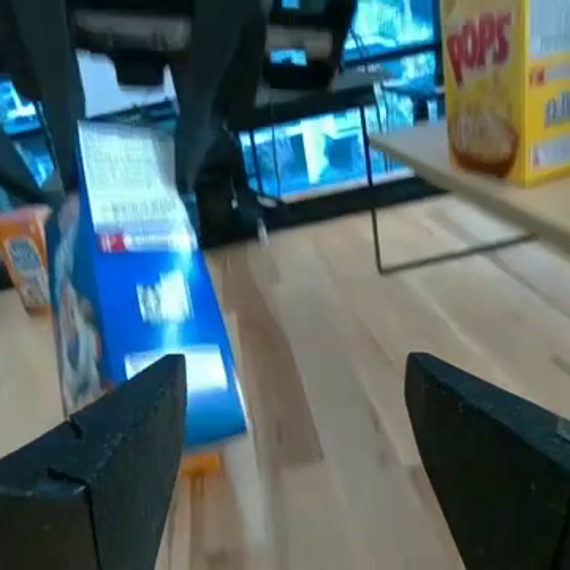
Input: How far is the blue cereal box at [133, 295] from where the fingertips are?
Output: Estimated at 7.2 centimetres.
